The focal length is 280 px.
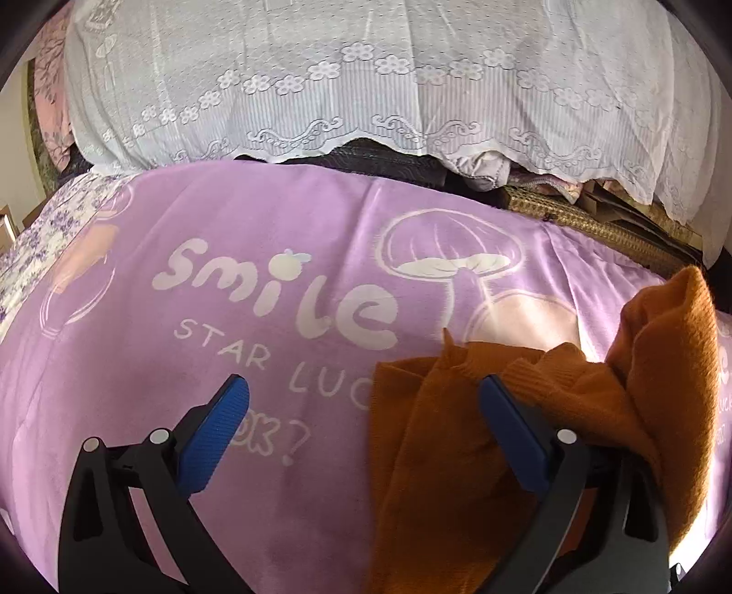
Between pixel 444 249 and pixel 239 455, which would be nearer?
pixel 239 455

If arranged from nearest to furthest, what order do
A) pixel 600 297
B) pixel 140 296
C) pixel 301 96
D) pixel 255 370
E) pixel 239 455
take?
pixel 239 455
pixel 255 370
pixel 140 296
pixel 600 297
pixel 301 96

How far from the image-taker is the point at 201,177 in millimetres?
363

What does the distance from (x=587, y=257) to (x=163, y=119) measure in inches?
30.98

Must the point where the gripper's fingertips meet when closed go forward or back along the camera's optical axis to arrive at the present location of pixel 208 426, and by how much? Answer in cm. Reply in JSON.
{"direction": "back", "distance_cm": 5.4}

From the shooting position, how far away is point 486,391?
0.10 meters

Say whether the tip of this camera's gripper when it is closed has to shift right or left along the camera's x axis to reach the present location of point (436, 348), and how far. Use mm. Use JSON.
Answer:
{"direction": "right", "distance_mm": 56}

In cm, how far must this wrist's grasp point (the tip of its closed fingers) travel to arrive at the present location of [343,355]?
7.1

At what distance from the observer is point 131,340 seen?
0.576 ft

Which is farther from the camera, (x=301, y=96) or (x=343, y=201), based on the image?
(x=301, y=96)

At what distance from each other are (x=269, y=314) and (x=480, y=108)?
0.41 meters

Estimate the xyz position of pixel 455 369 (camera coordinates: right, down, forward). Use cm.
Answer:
(5.8, 4.5, 16.9)

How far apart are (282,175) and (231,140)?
0.618 ft

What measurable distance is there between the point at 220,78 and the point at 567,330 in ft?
2.07

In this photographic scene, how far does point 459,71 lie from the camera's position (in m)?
0.30

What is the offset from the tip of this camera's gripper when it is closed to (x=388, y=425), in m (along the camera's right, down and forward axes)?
(0.015, 0.042, 0.028)

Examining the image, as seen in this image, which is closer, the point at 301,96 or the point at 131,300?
the point at 131,300

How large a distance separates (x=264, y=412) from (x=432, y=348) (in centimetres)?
13.1

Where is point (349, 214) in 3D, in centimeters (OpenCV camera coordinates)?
(-1.6, -9.7, 31.1)

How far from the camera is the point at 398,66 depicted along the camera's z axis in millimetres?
320

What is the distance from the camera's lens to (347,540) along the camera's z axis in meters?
0.11

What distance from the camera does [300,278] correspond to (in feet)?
0.81

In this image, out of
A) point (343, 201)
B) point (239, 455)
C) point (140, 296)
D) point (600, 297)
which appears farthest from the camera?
point (343, 201)

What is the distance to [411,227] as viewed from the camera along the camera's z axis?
29.8 centimetres

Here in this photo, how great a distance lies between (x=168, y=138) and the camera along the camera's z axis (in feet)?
1.37

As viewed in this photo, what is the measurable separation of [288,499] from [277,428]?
4.7cm

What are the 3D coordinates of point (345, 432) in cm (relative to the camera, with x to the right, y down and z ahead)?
(-1.1, 8.2, 16.0)
